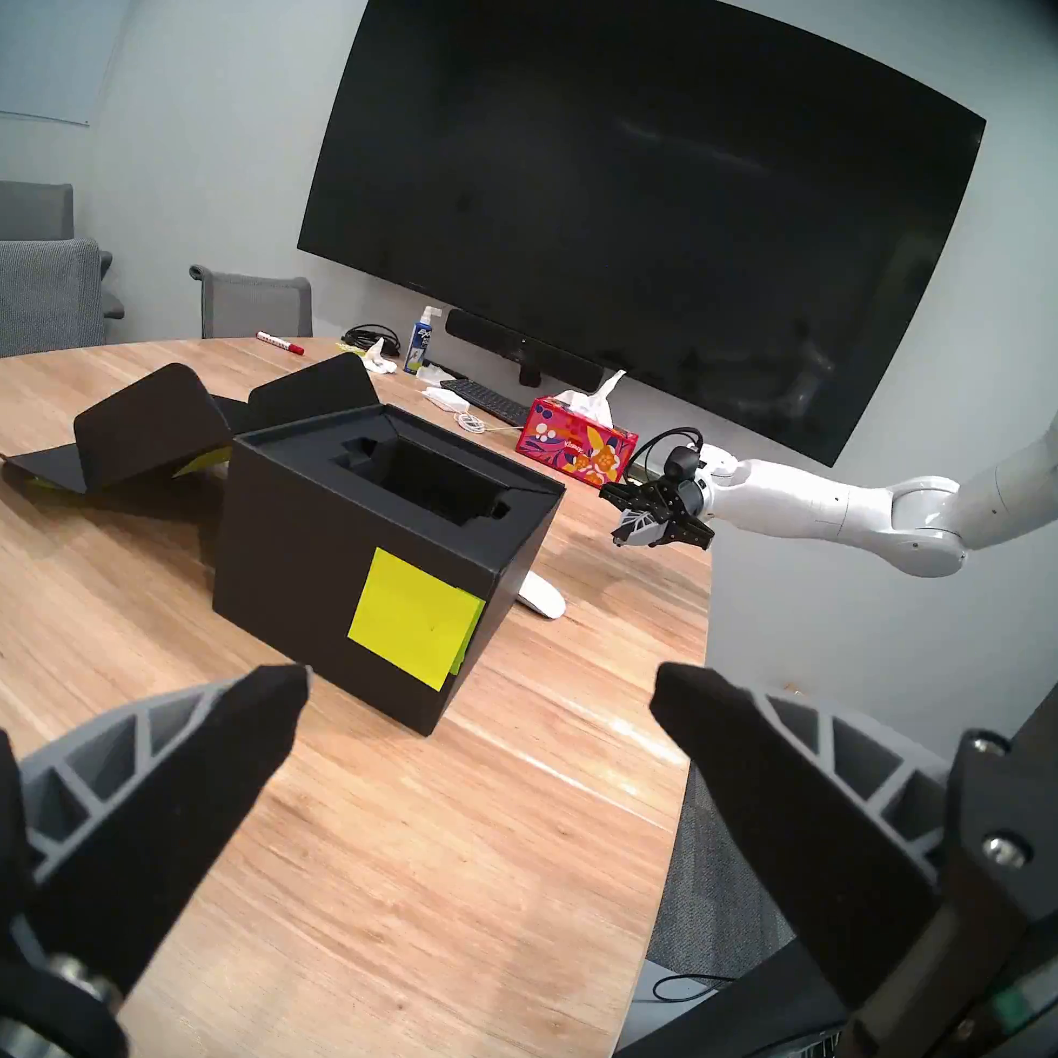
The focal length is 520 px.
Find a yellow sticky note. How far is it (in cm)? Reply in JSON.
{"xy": [412, 620], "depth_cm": 34.9}
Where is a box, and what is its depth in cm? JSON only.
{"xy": [594, 452], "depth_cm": 107.8}
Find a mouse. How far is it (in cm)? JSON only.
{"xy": [541, 597], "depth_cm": 59.5}
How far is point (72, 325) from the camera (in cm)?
83.7
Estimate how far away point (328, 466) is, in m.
0.385
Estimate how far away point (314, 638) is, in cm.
38.8
